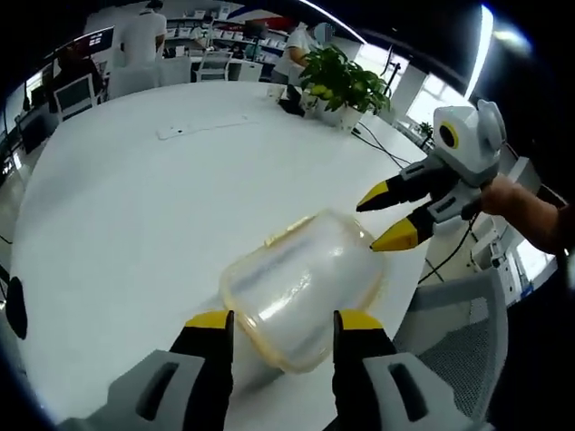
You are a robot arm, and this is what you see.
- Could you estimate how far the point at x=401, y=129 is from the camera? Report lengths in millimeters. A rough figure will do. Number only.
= 2513
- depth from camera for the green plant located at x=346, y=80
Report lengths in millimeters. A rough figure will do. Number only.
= 536
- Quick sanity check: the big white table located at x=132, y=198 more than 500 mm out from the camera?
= No
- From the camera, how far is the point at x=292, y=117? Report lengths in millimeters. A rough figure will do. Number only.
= 634
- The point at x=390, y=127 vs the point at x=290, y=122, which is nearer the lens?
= point at x=290, y=122
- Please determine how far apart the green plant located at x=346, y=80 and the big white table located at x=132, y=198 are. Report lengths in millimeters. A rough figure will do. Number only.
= 711
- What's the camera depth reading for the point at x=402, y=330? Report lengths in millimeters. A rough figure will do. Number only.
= 243
